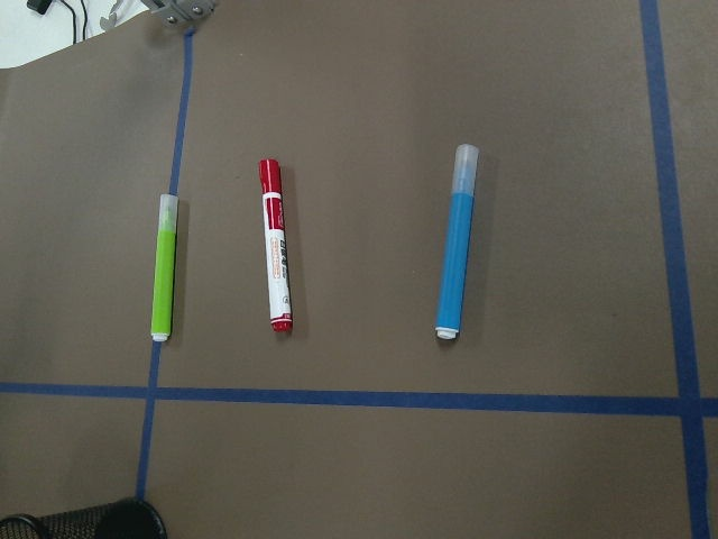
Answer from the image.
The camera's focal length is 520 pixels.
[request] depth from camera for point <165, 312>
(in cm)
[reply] roughly 44.6 cm
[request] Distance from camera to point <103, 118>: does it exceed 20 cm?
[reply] yep
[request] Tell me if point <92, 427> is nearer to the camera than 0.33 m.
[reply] nope
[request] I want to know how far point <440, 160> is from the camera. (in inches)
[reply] roughly 14.8 in
